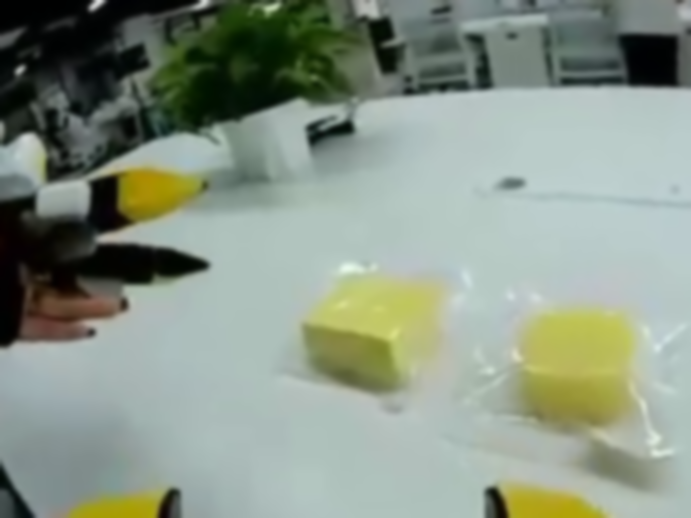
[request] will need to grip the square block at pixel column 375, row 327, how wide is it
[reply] about 10.3 centimeters
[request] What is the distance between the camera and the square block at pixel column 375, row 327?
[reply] about 34.2 centimeters
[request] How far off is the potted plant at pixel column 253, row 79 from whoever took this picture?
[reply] about 73.9 centimeters
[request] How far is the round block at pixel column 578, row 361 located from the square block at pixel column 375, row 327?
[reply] about 14.3 centimeters
